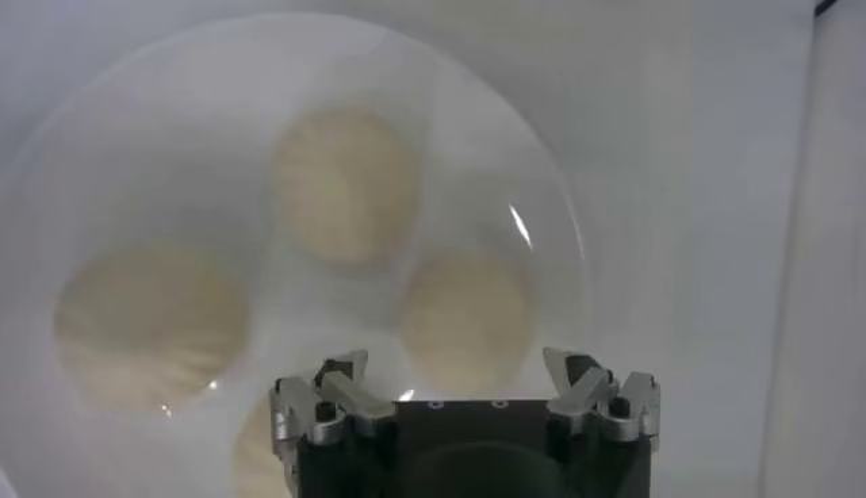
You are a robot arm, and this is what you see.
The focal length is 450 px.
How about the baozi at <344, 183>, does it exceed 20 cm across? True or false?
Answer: false
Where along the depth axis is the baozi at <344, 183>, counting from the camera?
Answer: In this image, the depth of the baozi at <344, 183> is roughly 252 mm.
